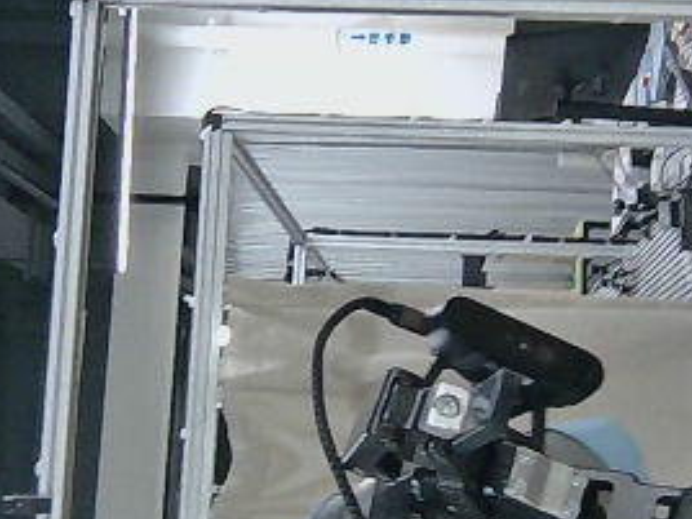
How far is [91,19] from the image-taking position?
1.554 metres

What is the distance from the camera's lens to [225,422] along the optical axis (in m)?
2.056

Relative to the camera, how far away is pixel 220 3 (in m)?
1.554

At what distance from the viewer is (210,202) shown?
2.141 meters

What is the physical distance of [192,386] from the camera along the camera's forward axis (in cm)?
204.5

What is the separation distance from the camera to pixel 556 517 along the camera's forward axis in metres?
0.505

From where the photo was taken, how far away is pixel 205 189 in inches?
84.86

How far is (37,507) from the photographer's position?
1440mm

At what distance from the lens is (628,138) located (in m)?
2.097
